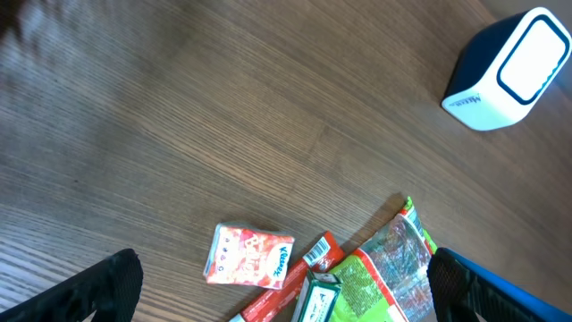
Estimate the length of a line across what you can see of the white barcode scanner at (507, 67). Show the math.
Real size ≈ 10.5 cm
Edge pixels: (471, 41), (542, 93)
Size in pixels = √((542 − 471)² + (93 − 41)²) = 88 px
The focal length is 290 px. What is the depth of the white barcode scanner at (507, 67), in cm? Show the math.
Depth = focal length × real size / size in pixels = 290 × 10.5 / 88 = 34.6 cm
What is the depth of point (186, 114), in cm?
27.1
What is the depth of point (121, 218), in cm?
25.2
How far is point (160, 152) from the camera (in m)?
0.264
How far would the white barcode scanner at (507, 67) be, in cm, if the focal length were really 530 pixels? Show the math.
Depth = focal length × real size / size in pixels = 530 × 10.5 / 88 = 63.2 cm
